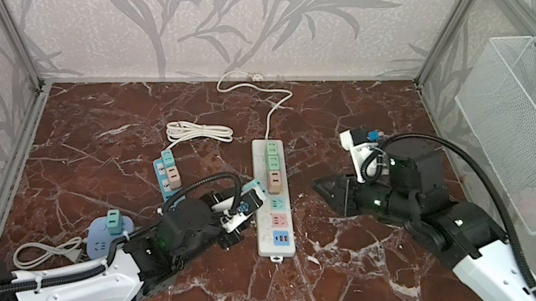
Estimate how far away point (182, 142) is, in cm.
109.7
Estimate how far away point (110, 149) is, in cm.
109.0
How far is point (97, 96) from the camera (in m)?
1.214
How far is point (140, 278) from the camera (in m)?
0.576
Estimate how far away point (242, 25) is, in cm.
114.8
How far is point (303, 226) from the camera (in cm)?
94.9
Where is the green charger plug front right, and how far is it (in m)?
(271, 152), 0.998 m
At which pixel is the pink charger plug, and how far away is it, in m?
(173, 174), 0.957 m
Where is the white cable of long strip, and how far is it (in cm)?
(291, 94), 118.5 cm
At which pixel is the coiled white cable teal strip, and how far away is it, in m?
(176, 131), 1.092 m
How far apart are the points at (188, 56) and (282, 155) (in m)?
0.425
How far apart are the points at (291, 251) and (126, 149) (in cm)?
49.8
